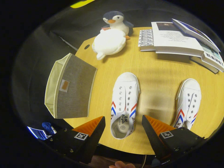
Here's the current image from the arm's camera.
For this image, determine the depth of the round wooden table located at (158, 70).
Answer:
236 mm
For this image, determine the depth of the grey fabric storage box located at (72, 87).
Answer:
260 mm
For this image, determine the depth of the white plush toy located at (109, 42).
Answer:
270 mm
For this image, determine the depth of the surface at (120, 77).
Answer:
235 mm
